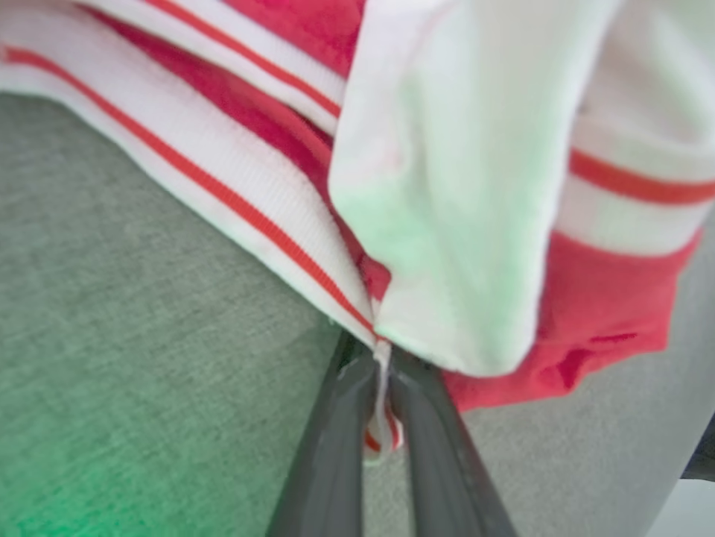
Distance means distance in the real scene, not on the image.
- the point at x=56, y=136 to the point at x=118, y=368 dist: 50 mm
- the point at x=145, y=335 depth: 82 mm
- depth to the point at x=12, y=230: 75 mm
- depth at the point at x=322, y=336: 95 mm
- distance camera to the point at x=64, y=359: 77 mm
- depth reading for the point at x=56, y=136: 79 mm
